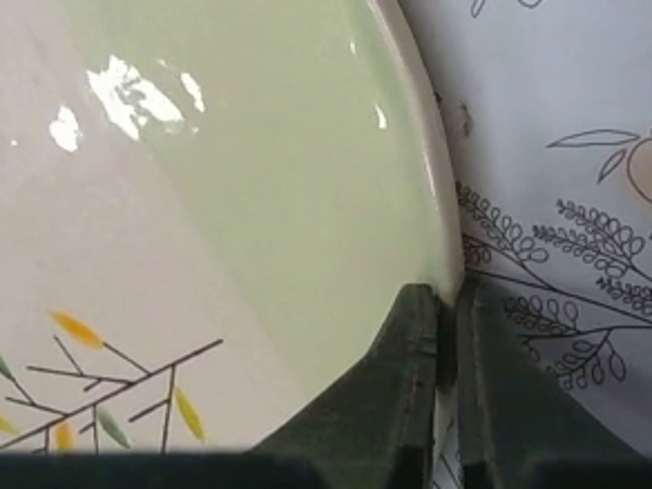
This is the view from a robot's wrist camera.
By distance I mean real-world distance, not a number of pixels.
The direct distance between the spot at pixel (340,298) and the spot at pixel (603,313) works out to 48 mm.
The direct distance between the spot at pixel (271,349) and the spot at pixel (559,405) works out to 93 mm.
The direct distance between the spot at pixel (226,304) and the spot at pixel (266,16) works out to 59 mm.
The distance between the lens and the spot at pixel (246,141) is 161 mm.
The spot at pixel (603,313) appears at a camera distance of 138 mm.
